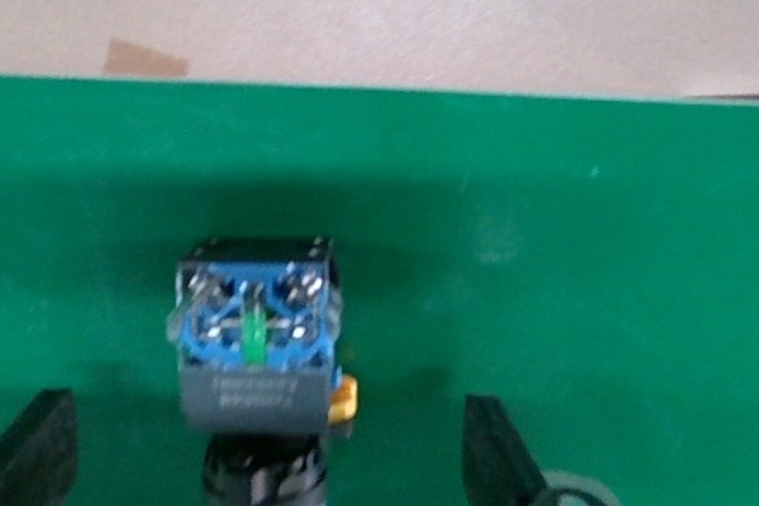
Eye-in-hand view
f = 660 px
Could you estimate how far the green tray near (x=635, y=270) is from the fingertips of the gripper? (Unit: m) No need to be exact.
The green tray near (x=635, y=270) is 0.10 m away.
